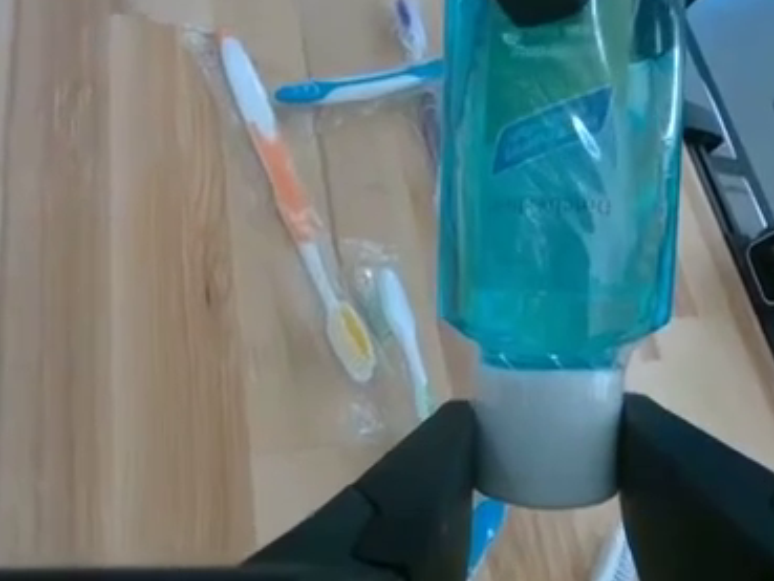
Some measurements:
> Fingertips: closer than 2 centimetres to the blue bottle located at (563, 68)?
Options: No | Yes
No
